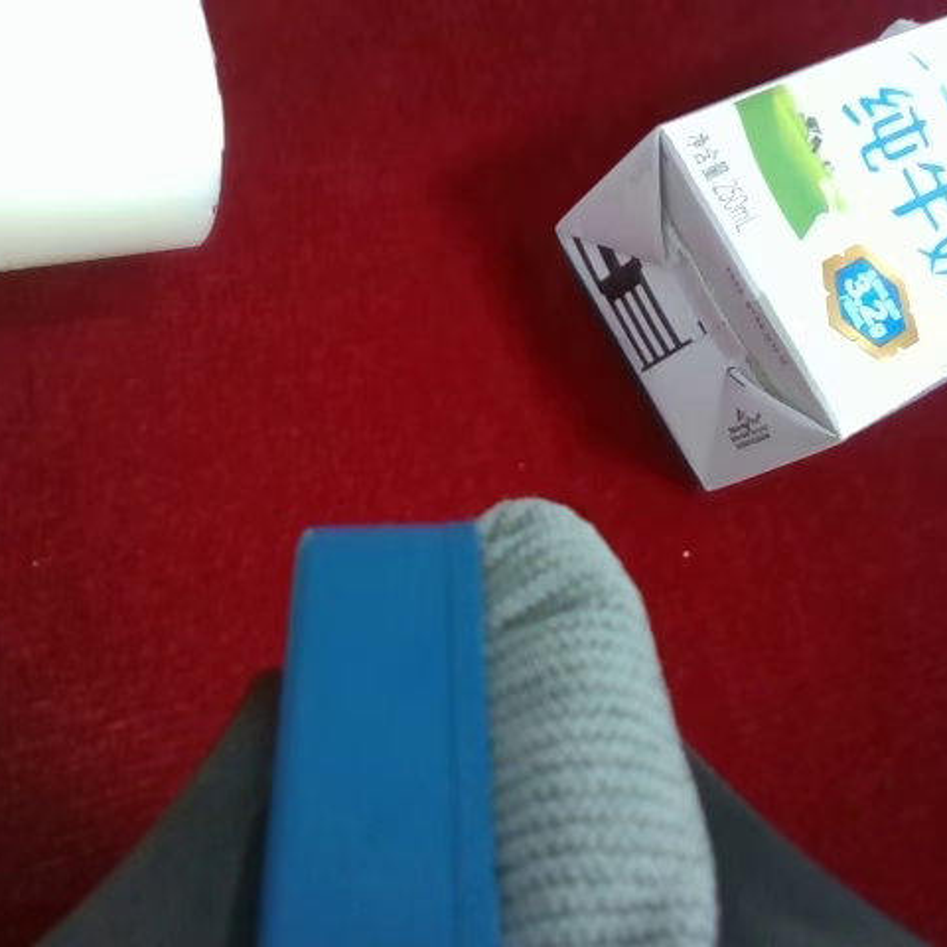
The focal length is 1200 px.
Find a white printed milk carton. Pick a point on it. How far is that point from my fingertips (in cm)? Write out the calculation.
Where the fingertips would meet: at (441, 755), depth ≈ 12.0 cm
White printed milk carton: at (813, 239), depth ≈ 21.5 cm
Forward = object depth - fingertip depth = 21.5 - 12.0 = 9.5 cm
Right of the fingertips ≈ 6.9 cm
Down from the fingertips ≈ -7.0 cm
Total distance = sqrt(forward^2 + right^2 + down^2) = sqrt(9.5^2 + 6.9^2 + (-7.0)^2) = 13.7 cm
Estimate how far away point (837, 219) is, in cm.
21.9
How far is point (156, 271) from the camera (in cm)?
21.3
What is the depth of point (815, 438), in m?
0.212
